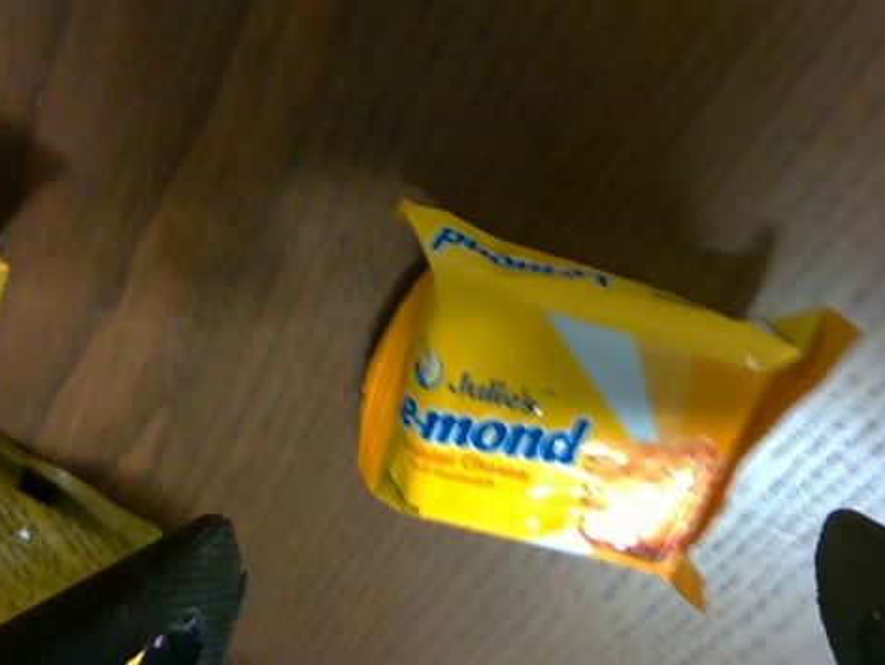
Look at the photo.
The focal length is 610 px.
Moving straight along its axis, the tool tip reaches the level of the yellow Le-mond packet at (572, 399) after 1.3cm.
